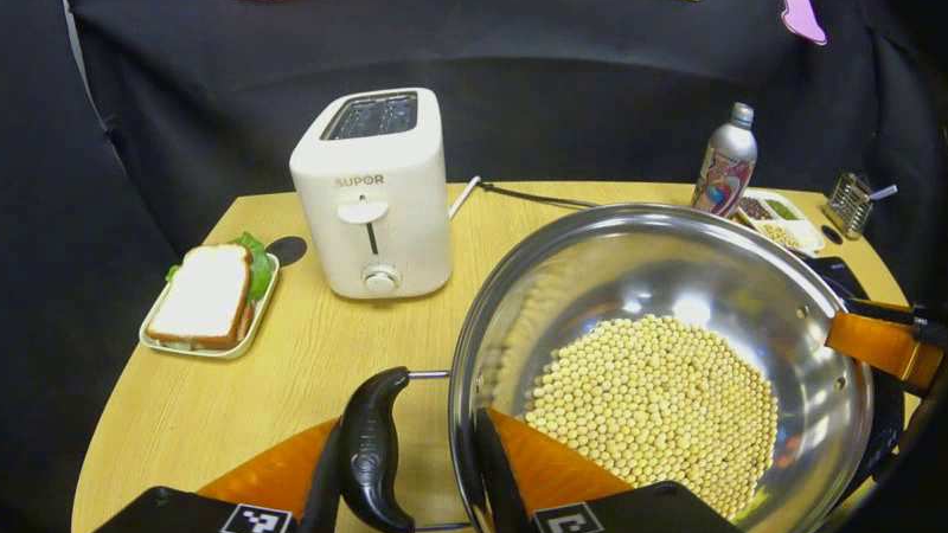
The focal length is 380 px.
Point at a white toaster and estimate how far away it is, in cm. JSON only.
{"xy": [364, 165], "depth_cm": 25.4}
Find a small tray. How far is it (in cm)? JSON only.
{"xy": [180, 348], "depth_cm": 28.9}
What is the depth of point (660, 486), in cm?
6.7
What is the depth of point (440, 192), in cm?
28.4
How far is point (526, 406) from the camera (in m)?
0.190
